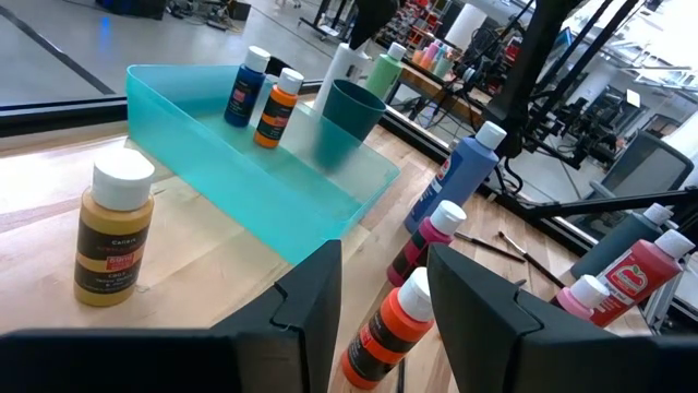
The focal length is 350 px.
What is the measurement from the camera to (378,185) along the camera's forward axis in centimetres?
45.8

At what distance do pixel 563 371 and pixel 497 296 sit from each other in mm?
23

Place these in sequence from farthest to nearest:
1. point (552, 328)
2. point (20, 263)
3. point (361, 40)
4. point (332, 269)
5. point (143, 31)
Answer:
point (143, 31) > point (361, 40) > point (20, 263) > point (332, 269) > point (552, 328)

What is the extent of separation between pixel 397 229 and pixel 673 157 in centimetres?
233.6

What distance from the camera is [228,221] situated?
13.27 inches

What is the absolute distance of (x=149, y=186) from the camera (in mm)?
199

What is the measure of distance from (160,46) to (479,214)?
2.879 metres

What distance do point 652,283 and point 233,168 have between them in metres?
0.508

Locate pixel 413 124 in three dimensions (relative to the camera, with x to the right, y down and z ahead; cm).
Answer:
(14.2, -17.1, 80.9)

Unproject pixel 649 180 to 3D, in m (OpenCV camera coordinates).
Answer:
(1.728, -0.111, 2.026)

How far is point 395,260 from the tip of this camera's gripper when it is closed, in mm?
273

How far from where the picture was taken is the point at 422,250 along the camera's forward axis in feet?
1.145

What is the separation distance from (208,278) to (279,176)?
0.196 meters

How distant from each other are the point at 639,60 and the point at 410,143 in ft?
12.408

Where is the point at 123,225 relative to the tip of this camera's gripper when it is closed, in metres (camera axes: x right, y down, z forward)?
(-0.136, -0.005, 0.084)

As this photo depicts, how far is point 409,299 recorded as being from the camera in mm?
222

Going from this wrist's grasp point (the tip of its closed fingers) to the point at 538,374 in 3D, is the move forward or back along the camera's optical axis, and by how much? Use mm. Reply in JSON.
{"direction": "back", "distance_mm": 58}

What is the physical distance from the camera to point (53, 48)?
2.003m

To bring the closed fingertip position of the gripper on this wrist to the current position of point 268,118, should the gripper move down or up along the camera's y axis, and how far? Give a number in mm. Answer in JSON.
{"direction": "up", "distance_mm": 124}

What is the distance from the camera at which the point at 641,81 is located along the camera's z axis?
3.310 m

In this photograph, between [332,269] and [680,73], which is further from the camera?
[680,73]

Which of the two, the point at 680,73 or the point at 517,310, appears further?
the point at 680,73

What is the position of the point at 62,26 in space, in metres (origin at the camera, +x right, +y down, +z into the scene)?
(-1.858, -1.111, 2.244)

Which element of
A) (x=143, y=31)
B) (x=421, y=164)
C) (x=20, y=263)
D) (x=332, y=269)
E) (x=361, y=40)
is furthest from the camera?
(x=143, y=31)

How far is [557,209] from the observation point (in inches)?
29.31

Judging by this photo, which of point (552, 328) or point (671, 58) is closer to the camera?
point (552, 328)

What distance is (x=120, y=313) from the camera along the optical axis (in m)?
0.225
